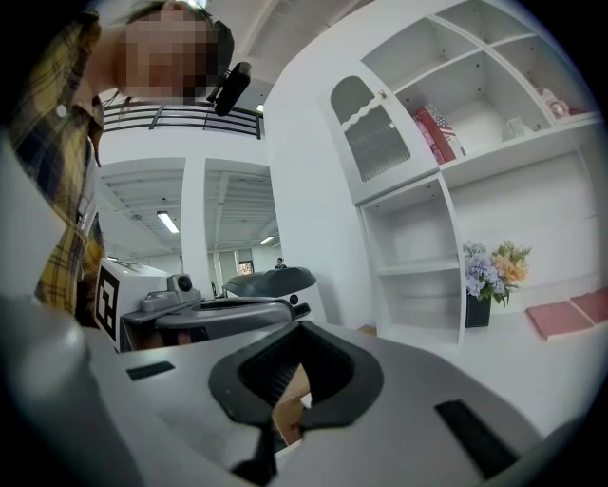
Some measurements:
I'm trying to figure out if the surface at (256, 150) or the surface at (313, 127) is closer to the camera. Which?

surface at (313, 127)

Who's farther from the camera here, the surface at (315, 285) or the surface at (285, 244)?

surface at (285, 244)

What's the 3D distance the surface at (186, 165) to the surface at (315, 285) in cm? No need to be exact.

167

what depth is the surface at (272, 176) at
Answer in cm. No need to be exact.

165

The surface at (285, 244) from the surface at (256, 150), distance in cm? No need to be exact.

131

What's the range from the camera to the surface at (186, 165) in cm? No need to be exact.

109

